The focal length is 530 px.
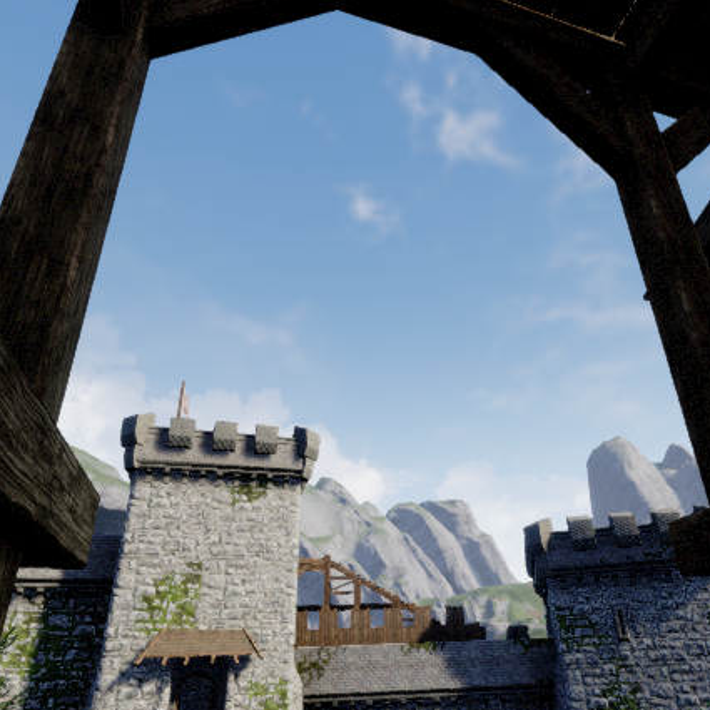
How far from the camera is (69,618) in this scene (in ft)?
98.7

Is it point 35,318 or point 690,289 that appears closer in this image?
point 35,318

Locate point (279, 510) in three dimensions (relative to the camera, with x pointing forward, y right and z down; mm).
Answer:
(32871, -4595, 9853)

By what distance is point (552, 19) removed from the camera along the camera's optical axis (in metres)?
4.82

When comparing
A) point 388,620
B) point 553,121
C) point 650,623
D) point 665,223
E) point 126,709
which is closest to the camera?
point 665,223

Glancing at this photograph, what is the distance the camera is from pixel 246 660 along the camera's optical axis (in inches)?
1108

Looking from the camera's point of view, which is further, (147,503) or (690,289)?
(147,503)

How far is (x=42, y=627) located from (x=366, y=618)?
59.8ft

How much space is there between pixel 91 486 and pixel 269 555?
103ft

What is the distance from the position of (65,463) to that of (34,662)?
116 feet

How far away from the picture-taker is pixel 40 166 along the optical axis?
8.92ft

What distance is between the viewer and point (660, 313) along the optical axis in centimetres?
361

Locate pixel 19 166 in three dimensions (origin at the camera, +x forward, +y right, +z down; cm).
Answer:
(269, -151, -83)

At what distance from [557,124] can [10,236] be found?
13.0 feet

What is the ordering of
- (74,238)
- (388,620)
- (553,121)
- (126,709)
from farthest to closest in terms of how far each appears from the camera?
1. (388,620)
2. (126,709)
3. (553,121)
4. (74,238)

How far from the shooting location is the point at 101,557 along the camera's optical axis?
3164cm

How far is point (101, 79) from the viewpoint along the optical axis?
3.10 m

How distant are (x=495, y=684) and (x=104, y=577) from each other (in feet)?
78.4

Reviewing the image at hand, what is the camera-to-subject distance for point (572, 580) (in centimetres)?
3032

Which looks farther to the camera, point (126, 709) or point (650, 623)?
point (650, 623)

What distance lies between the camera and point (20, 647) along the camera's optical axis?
28931 mm

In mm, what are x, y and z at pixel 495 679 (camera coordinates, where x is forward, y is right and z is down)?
(29499, 8433, 19554)

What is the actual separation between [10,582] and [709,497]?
349 cm
